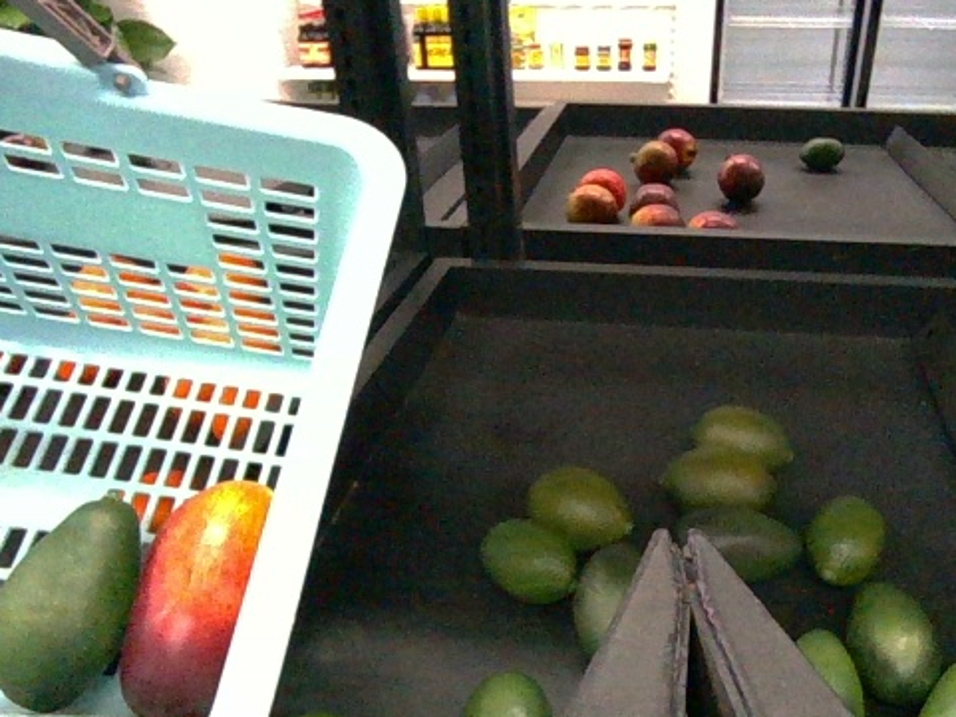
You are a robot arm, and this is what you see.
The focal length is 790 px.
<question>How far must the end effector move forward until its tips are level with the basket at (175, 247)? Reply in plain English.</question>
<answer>For the fingertips to be even with the basket at (175, 247), the arm must advance 316 millimeters.</answer>
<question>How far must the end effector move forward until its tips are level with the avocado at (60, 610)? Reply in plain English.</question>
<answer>For the fingertips to be even with the avocado at (60, 610), the arm must advance 187 millimeters.</answer>
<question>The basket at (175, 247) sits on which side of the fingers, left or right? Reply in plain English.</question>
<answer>For alignment with the basket at (175, 247), the direction of travel is left.</answer>
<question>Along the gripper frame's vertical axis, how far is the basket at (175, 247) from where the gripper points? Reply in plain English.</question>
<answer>The TCP, moving up or down in the gripper frame to center on the basket at (175, 247), needs to go 82 millimeters down.</answer>
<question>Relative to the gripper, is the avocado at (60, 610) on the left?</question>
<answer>yes</answer>
